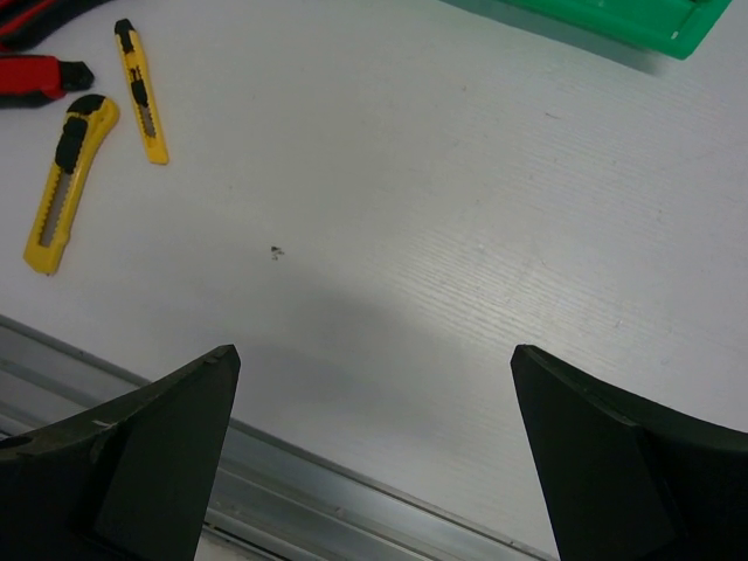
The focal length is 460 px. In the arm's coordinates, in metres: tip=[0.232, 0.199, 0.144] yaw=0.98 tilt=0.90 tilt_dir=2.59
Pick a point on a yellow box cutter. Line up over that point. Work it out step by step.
Yellow box cutter: at (91, 116)
Spot straight below the gripper: (389, 331)
Gap right in the picture ≈ -0.199 m
Gap up in the picture ≈ 0.148 m
Picture right, in the arm's axes = (cos(yaw), sin(yaw)) = (cos(0.98), sin(0.98)) = (0.557, 0.830)
Picture up, in the arm's axes = (-sin(yaw), cos(yaw)) = (-0.830, 0.557)
Move = gap right · picture right + gap up · picture up = -0.199 · (0.557, 0.830) + 0.148 · (-0.830, 0.557) = (-0.234, -0.083) m
Target = tip + move = (0.232, 0.199) + (-0.234, -0.083) = (-0.002, 0.116) m
Distance to move = √((-0.234)² + (-0.083)²) = 0.248 m
Lined up already (within 0.02 m)? 0.248 ≥ 0.02, so no
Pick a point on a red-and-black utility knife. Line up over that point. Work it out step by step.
Red-and-black utility knife: at (32, 81)
Spot straight below the gripper: (389, 331)
Gap right in the picture ≈ -0.236 m
Gap up in the picture ≈ 0.170 m
Picture right, in the arm's axes = (cos(yaw), sin(yaw)) = (cos(0.98), sin(0.98)) = (0.557, 0.830)
Picture up, in the arm's axes = (-sin(yaw), cos(yaw)) = (-0.830, 0.557)
Move = gap right · picture right + gap up · picture up = -0.236 · (0.557, 0.830) + 0.170 · (-0.830, 0.557) = (-0.273, -0.101) m
Target = tip + move = (0.232, 0.199) + (-0.273, -0.101) = (-0.041, 0.098) m
Distance to move = √((-0.273)² + (-0.101)²) = 0.291 m
Lined up already (within 0.02 m)? 0.291 ≥ 0.02, so no
